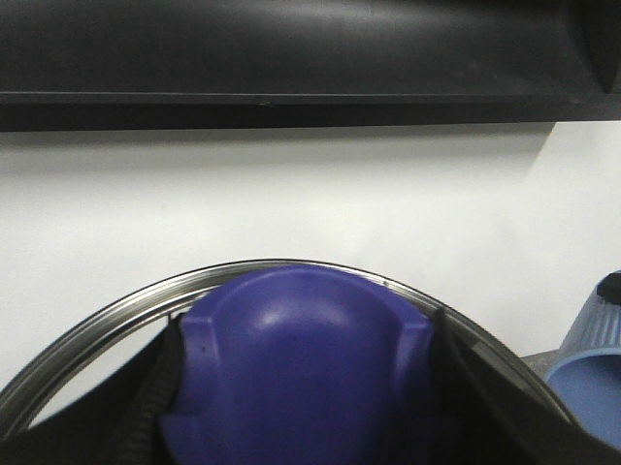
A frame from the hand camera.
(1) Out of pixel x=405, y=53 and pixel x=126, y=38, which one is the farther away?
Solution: pixel x=405, y=53
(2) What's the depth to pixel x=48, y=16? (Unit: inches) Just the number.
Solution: 10.6
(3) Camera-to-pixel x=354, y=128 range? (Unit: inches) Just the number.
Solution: 16.0
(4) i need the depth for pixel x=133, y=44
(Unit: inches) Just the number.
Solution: 11.1
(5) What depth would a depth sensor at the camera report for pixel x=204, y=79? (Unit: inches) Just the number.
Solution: 11.6
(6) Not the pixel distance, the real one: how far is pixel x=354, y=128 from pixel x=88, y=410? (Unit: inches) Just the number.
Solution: 14.2
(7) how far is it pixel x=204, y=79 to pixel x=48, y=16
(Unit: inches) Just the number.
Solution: 3.5
